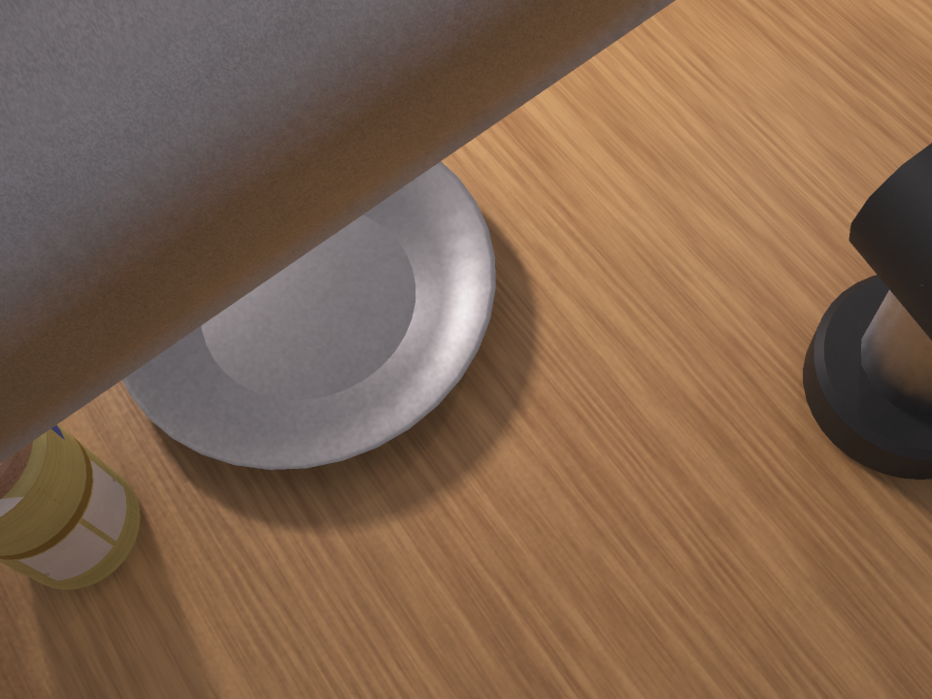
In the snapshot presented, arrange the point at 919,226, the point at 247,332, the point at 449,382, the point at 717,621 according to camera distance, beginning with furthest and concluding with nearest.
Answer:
the point at 247,332 > the point at 449,382 > the point at 717,621 > the point at 919,226

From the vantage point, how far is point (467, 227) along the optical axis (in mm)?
585

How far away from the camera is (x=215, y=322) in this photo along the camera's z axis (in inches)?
23.29

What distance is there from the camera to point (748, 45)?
2.116 ft

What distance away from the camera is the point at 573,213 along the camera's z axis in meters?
0.606

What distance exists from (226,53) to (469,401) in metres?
0.452

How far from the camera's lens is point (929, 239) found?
408mm

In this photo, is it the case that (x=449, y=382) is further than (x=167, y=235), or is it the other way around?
(x=449, y=382)

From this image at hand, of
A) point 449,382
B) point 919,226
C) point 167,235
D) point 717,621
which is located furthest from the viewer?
point 449,382

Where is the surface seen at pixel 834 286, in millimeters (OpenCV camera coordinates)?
(196, -33, 572)

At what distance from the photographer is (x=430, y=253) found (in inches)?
23.34

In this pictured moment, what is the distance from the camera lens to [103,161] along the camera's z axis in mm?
118

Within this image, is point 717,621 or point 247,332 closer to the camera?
point 717,621

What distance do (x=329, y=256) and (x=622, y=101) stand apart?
19.7 cm

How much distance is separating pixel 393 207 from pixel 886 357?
275mm

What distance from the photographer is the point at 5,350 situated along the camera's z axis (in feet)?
0.418

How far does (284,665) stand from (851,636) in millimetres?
266

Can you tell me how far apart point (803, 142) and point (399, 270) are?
0.242 meters

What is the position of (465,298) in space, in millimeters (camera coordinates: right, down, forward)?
(0, -27, 570)

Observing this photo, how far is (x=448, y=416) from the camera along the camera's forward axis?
0.560 metres

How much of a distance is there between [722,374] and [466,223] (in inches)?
6.24

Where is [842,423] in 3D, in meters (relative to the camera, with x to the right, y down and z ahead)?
(0.179, 0.035, 0.511)

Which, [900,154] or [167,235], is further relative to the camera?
[900,154]
